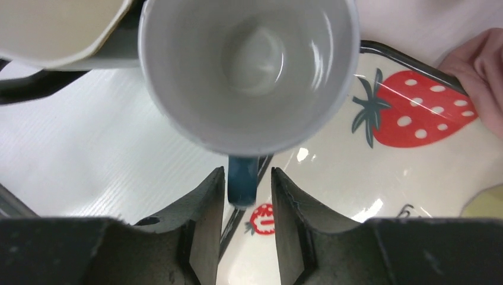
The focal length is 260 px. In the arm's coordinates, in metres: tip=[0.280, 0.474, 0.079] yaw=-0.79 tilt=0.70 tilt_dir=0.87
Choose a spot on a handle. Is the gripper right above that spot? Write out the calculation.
Handle: pixel (243, 178)
Spot straight below the gripper: (247, 172)
Error right in the picture ~ 0.000 m
Error up in the picture ~ 0.004 m
Picture right, in the arm's axes = (cos(yaw), sin(yaw)) = (cos(-0.79), sin(-0.79)) = (0.704, -0.710)
Picture up, in the arm's axes = (-sin(yaw), cos(yaw)) = (0.710, 0.704)
Move = error right * picture right + error up * picture up = 0.000 * (0.704, -0.710) + 0.004 * (0.710, 0.704) = (0.003, 0.003) m
New position = tip + move = (0.280, 0.474) + (0.003, 0.003) = (0.283, 0.477) m
Length of the move = sqrt(0.003**2 + 0.003**2) = 0.004 m
Lined up (within 0.02 m)? 0.004 < 0.02, so yes
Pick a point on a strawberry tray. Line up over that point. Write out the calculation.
Strawberry tray: pixel (415, 101)
Spot straight below the gripper: (247, 172)
Error right in the picture ~ 0.119 m
Error up in the picture ~ 0.041 m
Picture right, in the arm's axes = (cos(yaw), sin(yaw)) = (cos(-0.79), sin(-0.79)) = (0.704, -0.710)
Picture up, in the arm's axes = (-sin(yaw), cos(yaw)) = (0.710, 0.704)
Move = error right * picture right + error up * picture up = 0.119 * (0.704, -0.710) + 0.041 * (0.710, 0.704) = (0.113, -0.056) m
New position = tip + move = (0.280, 0.474) + (0.113, -0.056) = (0.393, 0.418) m
Length of the move = sqrt(0.113**2 + (-0.056)**2) = 0.126 m
Lined up before moving (within 0.02 m)? 0.126 >= 0.02, so no
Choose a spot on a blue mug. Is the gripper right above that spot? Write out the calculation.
Blue mug: pixel (249, 65)
Spot straight below the gripper: (247, 172)
Error right in the picture ~ -0.003 m
Error up in the picture ~ 0.066 m
Picture right, in the arm's axes = (cos(yaw), sin(yaw)) = (cos(-0.79), sin(-0.79)) = (0.704, -0.710)
Picture up, in the arm's axes = (-sin(yaw), cos(yaw)) = (0.710, 0.704)
Move = error right * picture right + error up * picture up = -0.003 * (0.704, -0.710) + 0.066 * (0.710, 0.704) = (0.045, 0.049) m
New position = tip + move = (0.280, 0.474) + (0.045, 0.049) = (0.325, 0.523) m
Length of the move = sqrt(0.045**2 + 0.049**2) = 0.067 m
Lined up (within 0.02 m)? 0.067 >= 0.02, so no
